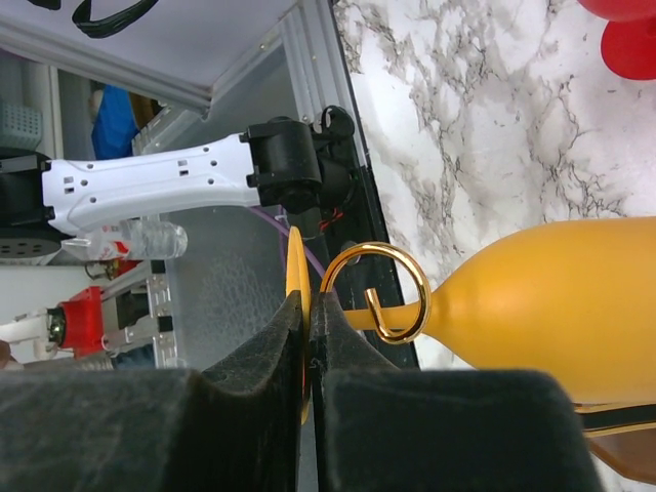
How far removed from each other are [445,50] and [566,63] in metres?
0.12

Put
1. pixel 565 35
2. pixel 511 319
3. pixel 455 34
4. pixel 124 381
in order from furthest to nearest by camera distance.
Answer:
pixel 455 34
pixel 565 35
pixel 511 319
pixel 124 381

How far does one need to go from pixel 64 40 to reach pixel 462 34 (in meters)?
0.52

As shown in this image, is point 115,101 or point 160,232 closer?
point 160,232

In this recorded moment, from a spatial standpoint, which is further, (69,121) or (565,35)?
(69,121)

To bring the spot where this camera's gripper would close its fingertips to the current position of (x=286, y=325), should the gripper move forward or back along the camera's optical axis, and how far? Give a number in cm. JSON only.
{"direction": "back", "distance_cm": 4.3}

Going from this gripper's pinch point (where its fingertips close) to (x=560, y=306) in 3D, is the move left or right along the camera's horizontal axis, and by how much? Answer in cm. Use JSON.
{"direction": "right", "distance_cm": 8.7}

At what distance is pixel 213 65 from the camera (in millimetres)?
670

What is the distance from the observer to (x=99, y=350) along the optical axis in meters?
0.91

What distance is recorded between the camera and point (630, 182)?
1.063ft

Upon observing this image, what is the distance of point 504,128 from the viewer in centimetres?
39.0

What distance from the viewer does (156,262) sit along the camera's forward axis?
79.3 centimetres

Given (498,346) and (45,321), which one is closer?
(498,346)

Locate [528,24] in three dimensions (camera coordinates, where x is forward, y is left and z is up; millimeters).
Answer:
(378, -188, 212)

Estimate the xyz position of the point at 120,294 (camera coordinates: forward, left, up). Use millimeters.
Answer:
(915, 478, -107)

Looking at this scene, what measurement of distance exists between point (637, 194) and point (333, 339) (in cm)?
34.0

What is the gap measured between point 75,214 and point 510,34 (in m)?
0.45

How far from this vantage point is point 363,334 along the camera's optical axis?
48.7 centimetres

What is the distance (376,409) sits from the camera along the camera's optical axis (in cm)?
3.2

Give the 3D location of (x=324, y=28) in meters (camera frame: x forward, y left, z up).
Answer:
(0.547, 0.008, 0.300)

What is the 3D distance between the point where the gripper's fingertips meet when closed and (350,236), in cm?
35.3

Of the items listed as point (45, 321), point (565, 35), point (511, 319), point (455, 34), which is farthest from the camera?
point (45, 321)

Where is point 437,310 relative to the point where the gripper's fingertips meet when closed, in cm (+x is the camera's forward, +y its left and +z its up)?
(1.0, -4.9, -0.6)

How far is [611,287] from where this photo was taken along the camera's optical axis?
137 mm

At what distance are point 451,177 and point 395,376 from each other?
1.366ft

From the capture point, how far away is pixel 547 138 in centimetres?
36.5

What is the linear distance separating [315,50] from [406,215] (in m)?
0.28
